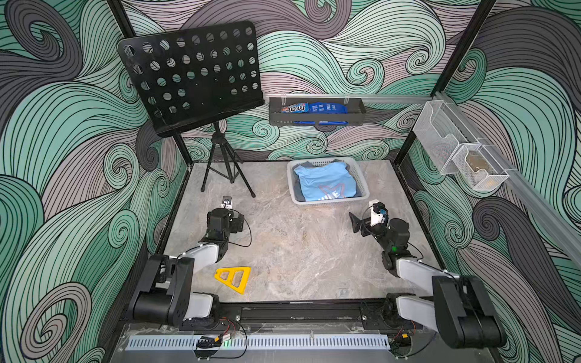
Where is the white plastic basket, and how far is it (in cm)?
(362, 192), 100.8 cm
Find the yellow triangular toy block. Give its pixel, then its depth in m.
(234, 276), 0.841 m
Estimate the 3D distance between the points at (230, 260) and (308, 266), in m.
0.31
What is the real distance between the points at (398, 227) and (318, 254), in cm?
34.6
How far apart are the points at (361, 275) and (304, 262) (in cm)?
22.0
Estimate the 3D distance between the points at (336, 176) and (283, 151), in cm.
33.8
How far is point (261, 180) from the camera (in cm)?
116.2
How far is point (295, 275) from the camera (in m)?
0.84
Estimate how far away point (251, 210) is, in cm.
103.3
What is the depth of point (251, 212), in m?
1.03
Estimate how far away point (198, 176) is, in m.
1.17
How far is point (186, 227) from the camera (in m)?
0.97
